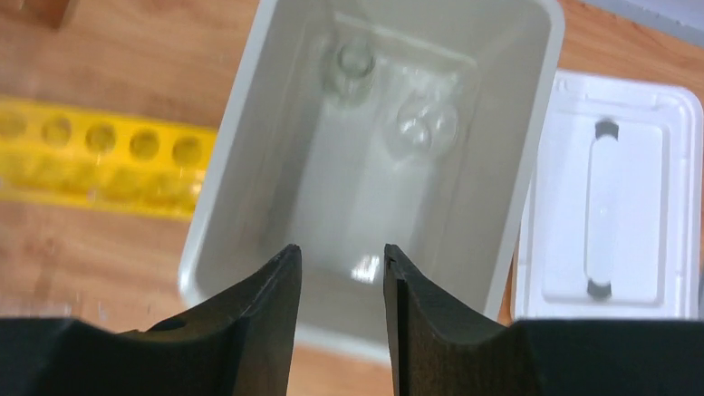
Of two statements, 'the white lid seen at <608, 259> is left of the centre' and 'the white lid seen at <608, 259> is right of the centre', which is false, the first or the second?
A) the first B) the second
A

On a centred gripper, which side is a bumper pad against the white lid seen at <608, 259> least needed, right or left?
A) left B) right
A

